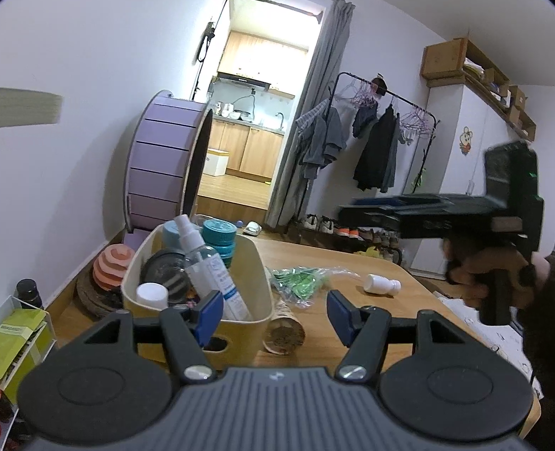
Query: Need depth of the dark round lid near 165,272 from the camera.
Result: I'd estimate 0.26 m.
Query: What's the depth of the small white bottle near 381,283 in this frame?
Result: Maybe 0.45 m.
Query: please estimate depth for the white cap near 152,295
Result: Maybe 0.21 m.
Query: please estimate depth for point 355,15
Result: Point 355,15 sits about 1.82 m away.
Query: From the viewpoint of this shot, is the wooden table near 349,258 under 0.28 m away? Yes or no?
Result: no
Query: Camera-to-brown tube near 284,336 range?
Result: I'd say 0.26 m.
